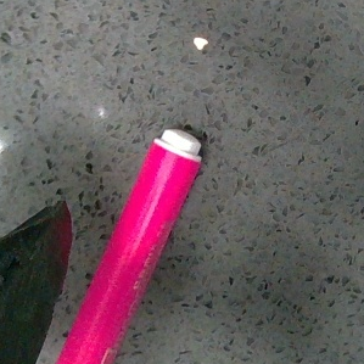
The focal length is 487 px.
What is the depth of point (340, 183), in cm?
15.5
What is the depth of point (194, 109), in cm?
14.2
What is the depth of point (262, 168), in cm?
14.8
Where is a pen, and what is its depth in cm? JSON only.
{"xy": [128, 279], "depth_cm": 13.1}
